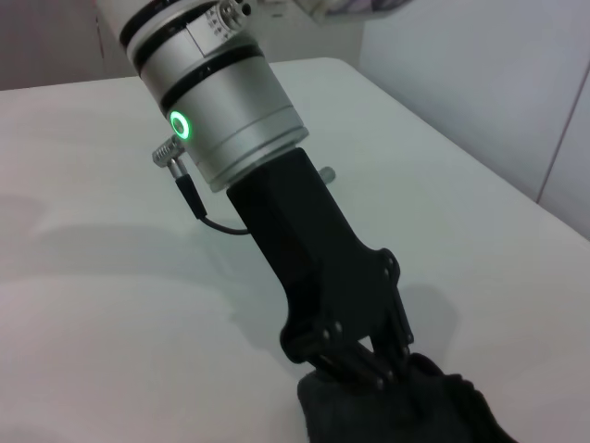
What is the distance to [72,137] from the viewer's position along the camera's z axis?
588 mm

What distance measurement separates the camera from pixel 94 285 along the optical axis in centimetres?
42.0

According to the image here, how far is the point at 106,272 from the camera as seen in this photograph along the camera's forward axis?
0.431 m

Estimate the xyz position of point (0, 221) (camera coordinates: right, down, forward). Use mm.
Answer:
(-245, 0, 474)

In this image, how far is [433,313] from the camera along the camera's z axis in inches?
16.46

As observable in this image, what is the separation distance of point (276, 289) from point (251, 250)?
5.0cm

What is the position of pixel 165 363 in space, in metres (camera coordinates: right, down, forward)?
(-0.084, 0.092, 0.367)

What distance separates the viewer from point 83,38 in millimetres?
1412

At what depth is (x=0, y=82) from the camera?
124.3 centimetres

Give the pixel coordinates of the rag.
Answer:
(407, 414)

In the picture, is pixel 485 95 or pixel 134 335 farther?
pixel 485 95

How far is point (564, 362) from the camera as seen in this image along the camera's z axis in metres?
0.389

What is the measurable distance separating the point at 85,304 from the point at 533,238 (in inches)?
14.84

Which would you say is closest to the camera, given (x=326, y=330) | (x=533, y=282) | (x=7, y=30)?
(x=326, y=330)

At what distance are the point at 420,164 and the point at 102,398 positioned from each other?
38.9cm

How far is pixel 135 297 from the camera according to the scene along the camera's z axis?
0.413 m

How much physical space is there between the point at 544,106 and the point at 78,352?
0.488m

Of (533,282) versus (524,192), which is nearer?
(533,282)
